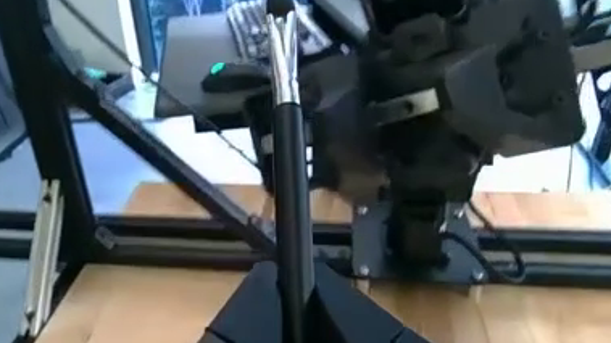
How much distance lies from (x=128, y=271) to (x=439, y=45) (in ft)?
1.42

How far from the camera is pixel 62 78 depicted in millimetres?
458

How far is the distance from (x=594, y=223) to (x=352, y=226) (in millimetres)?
264

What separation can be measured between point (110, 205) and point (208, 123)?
0.23m

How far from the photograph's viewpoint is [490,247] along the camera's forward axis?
1.819ft

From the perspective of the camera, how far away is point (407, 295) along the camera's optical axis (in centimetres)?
52.0

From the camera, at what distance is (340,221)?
606 millimetres

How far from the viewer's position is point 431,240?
517 mm

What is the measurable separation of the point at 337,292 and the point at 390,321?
0.49 inches

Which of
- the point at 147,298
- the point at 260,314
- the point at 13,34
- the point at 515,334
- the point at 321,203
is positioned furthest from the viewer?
the point at 321,203

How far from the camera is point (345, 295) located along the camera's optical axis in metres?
0.09

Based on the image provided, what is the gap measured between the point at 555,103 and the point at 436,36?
0.193 feet

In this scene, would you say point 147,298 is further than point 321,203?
No

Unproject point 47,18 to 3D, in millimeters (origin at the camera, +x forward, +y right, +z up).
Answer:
(442, -228, 136)

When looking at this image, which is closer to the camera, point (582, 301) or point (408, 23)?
point (408, 23)

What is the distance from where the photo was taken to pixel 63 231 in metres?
0.53

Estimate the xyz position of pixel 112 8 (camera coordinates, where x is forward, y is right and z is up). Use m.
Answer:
(3.330, -1.265, 1.066)

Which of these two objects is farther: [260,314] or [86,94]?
[86,94]

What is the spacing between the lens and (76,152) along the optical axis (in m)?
0.51

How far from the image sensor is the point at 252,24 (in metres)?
1.09

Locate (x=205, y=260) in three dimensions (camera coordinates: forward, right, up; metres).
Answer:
(0.551, -0.108, -0.095)

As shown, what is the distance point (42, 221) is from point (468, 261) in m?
0.42

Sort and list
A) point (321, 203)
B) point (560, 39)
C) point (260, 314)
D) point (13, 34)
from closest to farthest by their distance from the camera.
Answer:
point (260, 314), point (560, 39), point (13, 34), point (321, 203)
